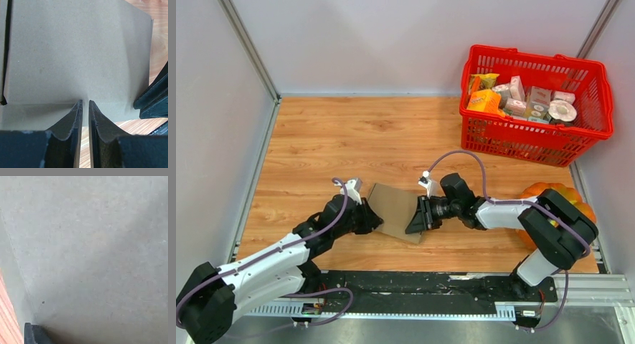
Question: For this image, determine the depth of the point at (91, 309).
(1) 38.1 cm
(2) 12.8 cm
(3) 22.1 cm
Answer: (2)

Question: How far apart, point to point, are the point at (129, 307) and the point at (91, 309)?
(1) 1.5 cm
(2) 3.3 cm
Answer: (1)

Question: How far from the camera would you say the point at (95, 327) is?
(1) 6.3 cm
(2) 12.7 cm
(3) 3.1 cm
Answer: (2)

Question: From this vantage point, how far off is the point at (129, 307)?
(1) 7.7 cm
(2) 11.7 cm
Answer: (2)

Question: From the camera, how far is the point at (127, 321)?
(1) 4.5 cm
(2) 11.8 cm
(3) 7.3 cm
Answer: (2)

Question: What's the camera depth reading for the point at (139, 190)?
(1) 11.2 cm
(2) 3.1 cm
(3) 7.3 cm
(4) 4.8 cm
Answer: (1)

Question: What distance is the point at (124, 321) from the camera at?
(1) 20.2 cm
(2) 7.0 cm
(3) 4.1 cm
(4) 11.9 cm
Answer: (4)

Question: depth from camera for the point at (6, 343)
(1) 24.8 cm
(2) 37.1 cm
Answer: (1)

